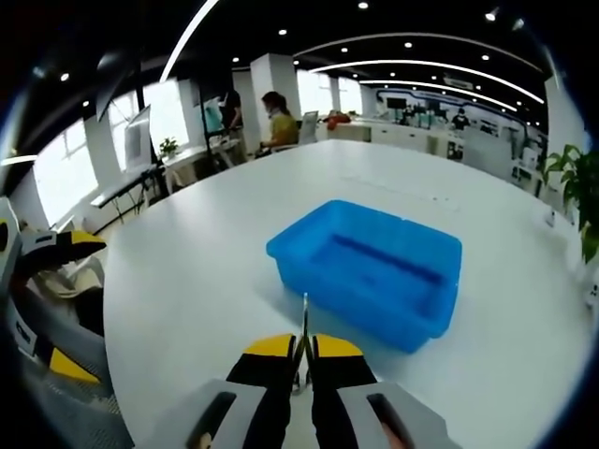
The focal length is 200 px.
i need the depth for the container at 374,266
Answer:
21.5 centimeters
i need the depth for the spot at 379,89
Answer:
431.4 centimeters
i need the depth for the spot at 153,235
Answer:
34.3 centimeters
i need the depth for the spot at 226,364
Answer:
13.8 centimeters
